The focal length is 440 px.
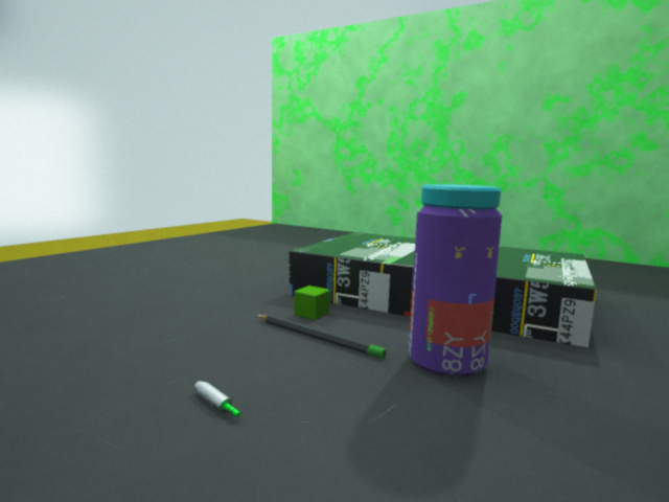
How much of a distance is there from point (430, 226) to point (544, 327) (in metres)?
0.178

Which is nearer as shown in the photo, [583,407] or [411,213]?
[583,407]

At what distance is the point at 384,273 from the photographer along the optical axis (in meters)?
0.467

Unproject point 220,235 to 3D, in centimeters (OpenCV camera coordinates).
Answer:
(-25.1, -3.3, 95.9)

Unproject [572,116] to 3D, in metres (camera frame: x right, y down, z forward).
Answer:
(0.433, -0.244, 0.796)

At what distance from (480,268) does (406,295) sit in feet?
0.515

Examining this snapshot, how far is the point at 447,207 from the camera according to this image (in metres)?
0.308

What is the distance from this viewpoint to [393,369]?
0.339 metres

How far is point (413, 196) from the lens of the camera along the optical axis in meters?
0.979

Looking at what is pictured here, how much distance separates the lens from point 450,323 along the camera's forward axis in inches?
12.46

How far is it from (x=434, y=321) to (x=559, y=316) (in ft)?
0.498

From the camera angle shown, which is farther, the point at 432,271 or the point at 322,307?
the point at 322,307

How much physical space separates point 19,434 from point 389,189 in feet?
2.803

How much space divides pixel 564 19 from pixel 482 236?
2.283 ft

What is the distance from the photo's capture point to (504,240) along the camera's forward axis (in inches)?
35.02

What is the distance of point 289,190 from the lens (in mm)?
1159

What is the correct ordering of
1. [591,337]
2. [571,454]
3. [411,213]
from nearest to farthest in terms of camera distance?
[571,454], [591,337], [411,213]

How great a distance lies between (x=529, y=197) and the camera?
0.853 metres

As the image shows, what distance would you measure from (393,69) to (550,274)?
2.237 ft

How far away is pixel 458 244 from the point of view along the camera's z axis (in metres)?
0.305

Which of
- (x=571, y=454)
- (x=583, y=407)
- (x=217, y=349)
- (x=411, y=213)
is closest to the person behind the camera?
(x=571, y=454)

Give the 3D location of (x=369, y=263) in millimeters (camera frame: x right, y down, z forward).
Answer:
(38, 13, 473)

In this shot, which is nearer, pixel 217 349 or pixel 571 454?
pixel 571 454
